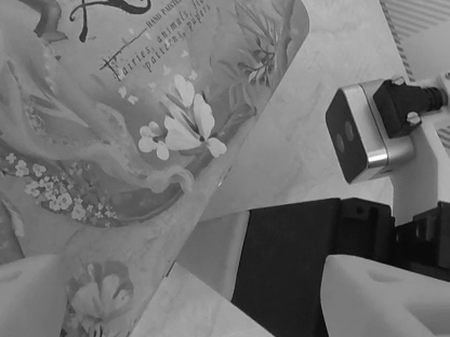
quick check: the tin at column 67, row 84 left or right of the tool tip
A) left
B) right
A
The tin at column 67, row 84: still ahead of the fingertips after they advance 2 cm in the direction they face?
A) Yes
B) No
A
